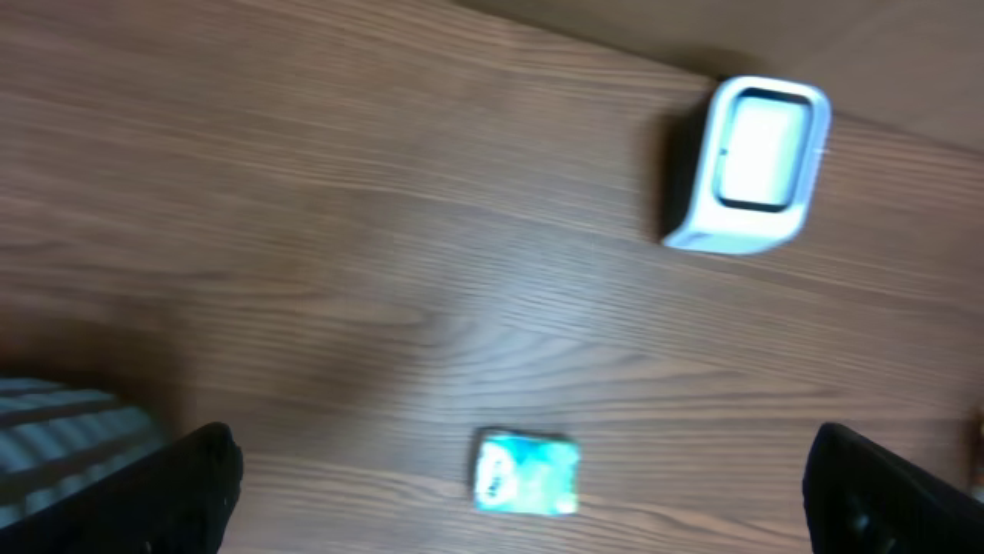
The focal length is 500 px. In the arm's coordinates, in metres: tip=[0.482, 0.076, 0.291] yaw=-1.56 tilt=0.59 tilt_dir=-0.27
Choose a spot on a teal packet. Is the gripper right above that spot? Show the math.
Teal packet: pixel (525, 462)
Spot straight below the gripper: (422, 362)
Gap right in the picture ~ 0.075 m
Gap up in the picture ~ -0.071 m
Picture right, in the arm's axes = (cos(yaw), sin(yaw)) = (cos(-1.56), sin(-1.56)) = (0.011, -1.000)
Picture up, in the arm's axes = (-sin(yaw), cos(yaw)) = (1.000, 0.011)
Move = gap right * picture right + gap up * picture up = 0.075 * (0.011, -1.000) + (-0.071) * (1.000, 0.011) = (-0.070, -0.076) m
New position = tip + move = (0.482, 0.076) + (-0.070, -0.076) = (0.412, 0.000) m
Length of the move = sqrt((-0.070)**2 + (-0.076)**2) = 0.103 m
Lined up (within 0.02 m)? 0.103 >= 0.02, so no
